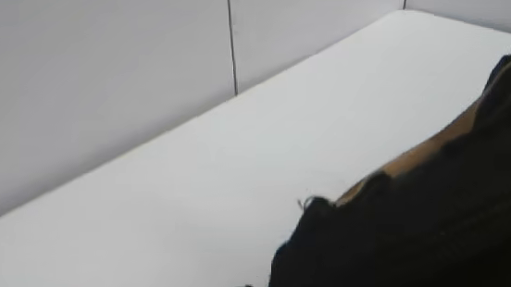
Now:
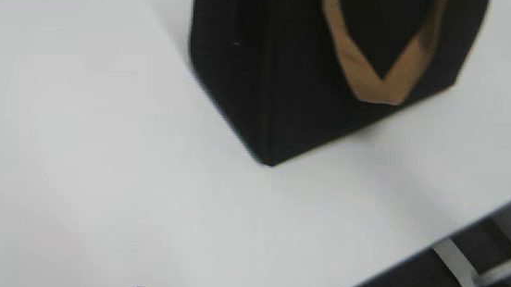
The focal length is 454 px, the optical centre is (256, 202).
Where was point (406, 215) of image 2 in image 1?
out of view
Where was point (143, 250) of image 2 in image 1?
out of view
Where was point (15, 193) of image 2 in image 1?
out of view
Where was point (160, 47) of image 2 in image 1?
out of view
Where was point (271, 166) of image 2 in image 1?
out of view
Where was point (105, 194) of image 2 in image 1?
out of view
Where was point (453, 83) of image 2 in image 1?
out of view
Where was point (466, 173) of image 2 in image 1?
out of view
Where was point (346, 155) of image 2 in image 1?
out of view
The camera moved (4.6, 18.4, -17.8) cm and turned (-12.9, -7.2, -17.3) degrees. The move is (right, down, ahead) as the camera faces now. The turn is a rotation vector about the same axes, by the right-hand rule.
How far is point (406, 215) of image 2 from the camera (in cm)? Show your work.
Match in image 1: out of view, so can't triangulate
Estimated depth ~ 40.7 cm
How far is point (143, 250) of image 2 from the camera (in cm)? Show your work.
Match in image 1: out of view, so can't triangulate
Estimated depth ~ 36.0 cm
